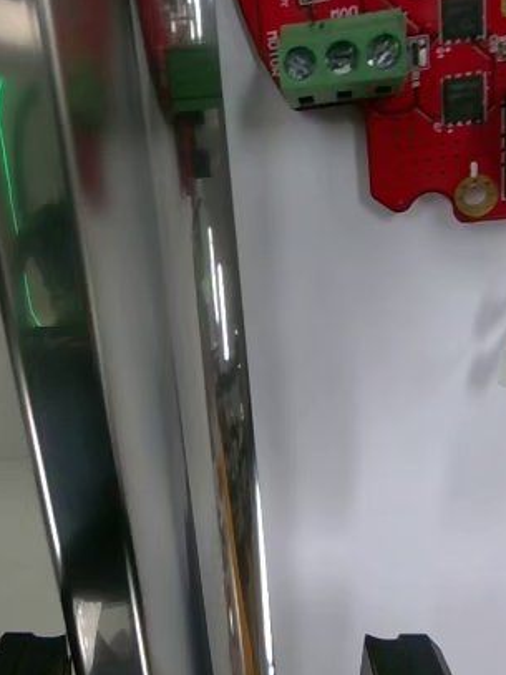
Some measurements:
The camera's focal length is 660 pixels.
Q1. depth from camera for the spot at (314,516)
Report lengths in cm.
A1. 12 cm

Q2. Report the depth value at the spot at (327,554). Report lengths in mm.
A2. 125 mm

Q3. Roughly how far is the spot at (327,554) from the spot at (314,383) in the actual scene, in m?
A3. 0.04 m

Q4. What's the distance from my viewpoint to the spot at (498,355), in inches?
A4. 4 in

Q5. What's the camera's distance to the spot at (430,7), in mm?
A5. 87 mm

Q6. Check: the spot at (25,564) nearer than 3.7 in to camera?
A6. nope

